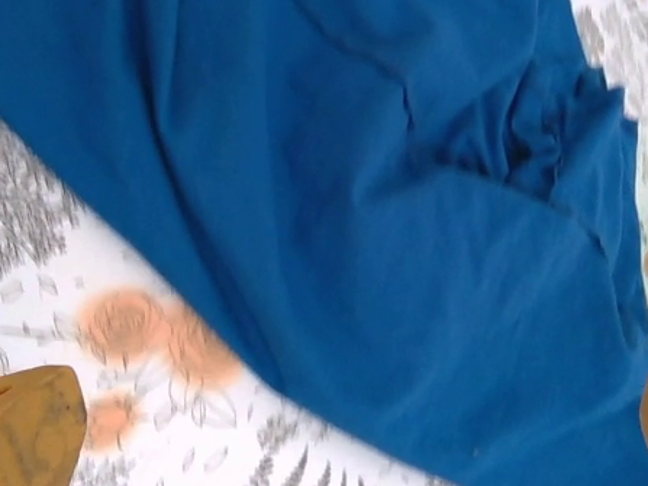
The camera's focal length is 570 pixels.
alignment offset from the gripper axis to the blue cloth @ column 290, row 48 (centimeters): 3.5 left; 0.7 up
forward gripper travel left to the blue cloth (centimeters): 22.0
